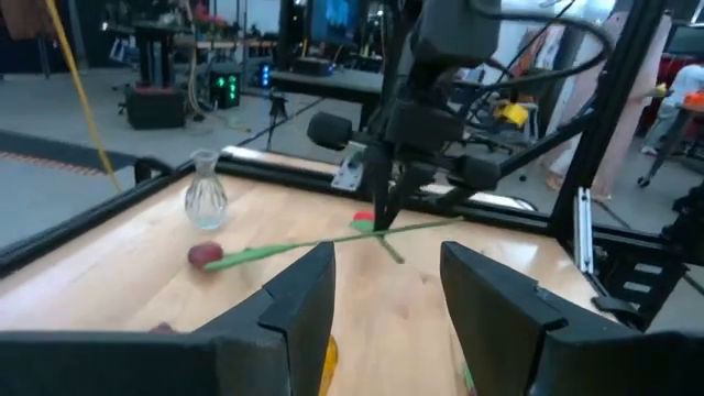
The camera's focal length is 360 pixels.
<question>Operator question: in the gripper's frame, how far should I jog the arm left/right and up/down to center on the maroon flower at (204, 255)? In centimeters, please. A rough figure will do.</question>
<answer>left by 20 cm and down by 16 cm</answer>
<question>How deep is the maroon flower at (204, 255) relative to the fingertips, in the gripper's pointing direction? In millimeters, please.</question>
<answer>289 mm</answer>
